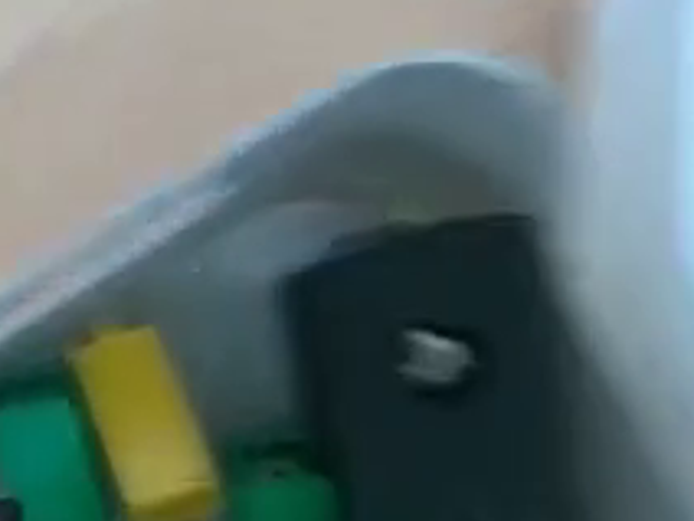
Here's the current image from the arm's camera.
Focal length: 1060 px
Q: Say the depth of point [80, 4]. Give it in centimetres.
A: Approx. 20.9 centimetres.
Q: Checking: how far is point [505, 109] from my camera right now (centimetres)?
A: Approx. 14.5 centimetres.
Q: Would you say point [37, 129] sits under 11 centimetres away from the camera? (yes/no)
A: No.
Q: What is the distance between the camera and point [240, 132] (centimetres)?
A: Approx. 21.6 centimetres.
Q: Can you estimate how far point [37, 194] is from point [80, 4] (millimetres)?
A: Approx. 39 millimetres.
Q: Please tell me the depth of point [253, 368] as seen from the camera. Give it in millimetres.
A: Approx. 193 millimetres.
